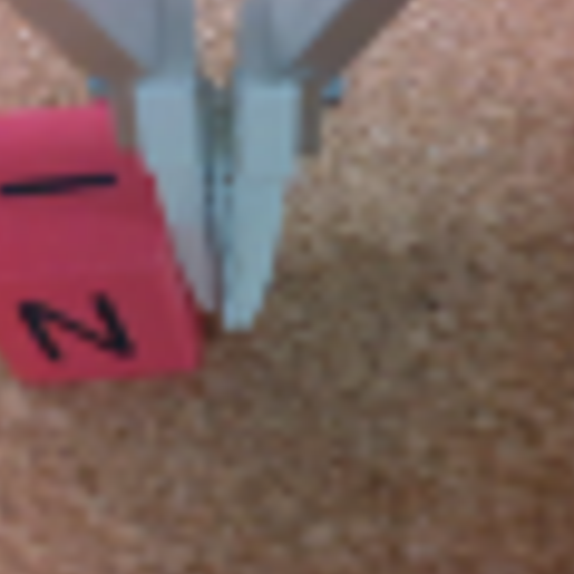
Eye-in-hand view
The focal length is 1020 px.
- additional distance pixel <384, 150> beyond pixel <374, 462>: 34 mm
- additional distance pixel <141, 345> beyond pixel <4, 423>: 84 mm
